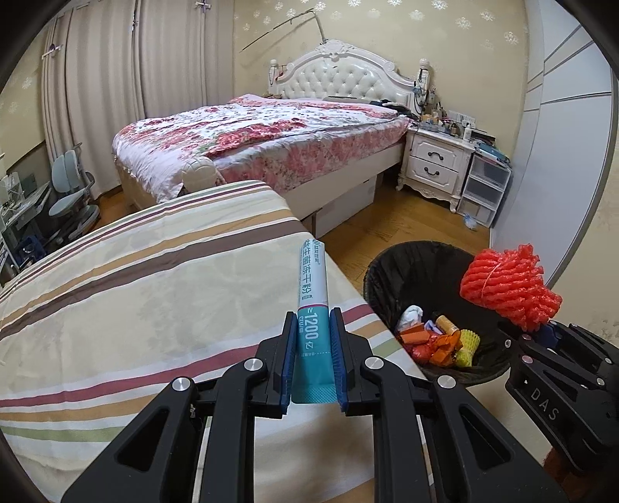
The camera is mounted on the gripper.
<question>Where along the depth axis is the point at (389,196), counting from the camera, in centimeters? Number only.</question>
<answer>176.2</answer>
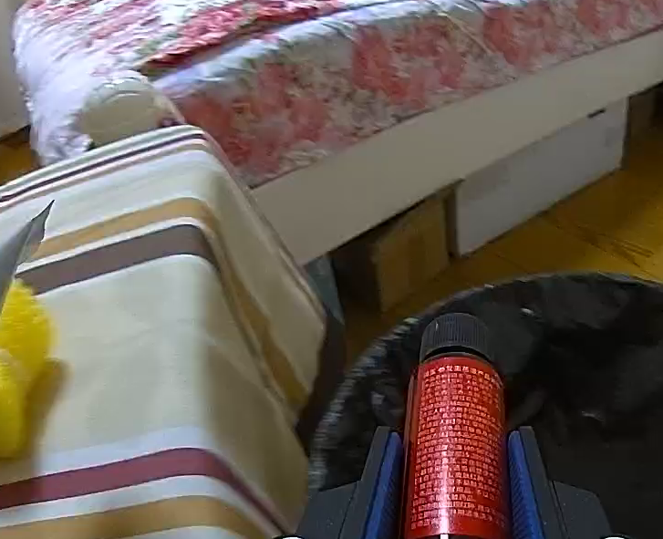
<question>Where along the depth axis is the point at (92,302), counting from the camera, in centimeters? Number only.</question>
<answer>27.4</answer>
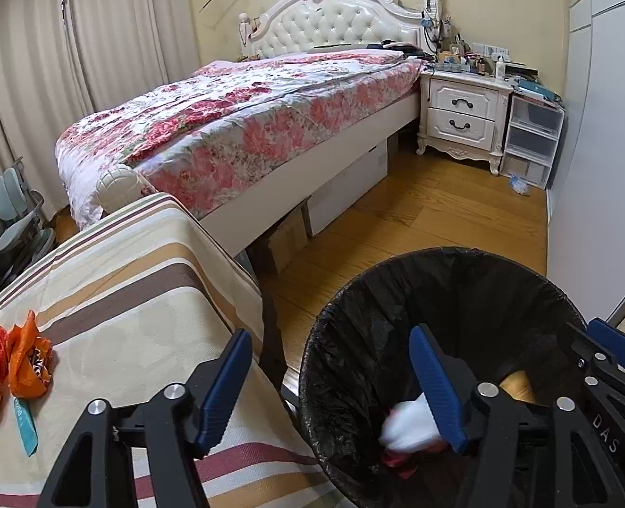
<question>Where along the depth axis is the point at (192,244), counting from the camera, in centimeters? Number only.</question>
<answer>27.0</answer>
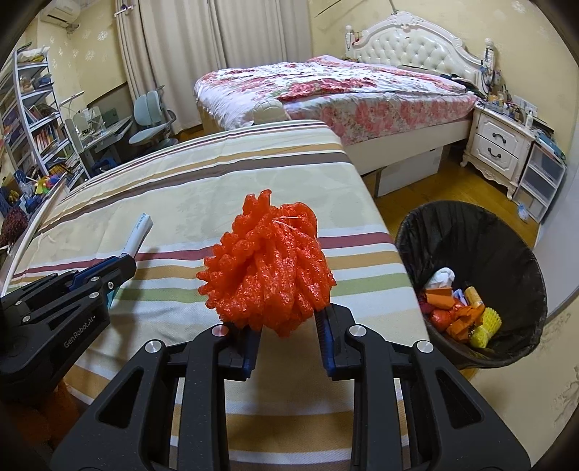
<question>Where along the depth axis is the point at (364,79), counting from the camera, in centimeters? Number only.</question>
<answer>78.9</answer>
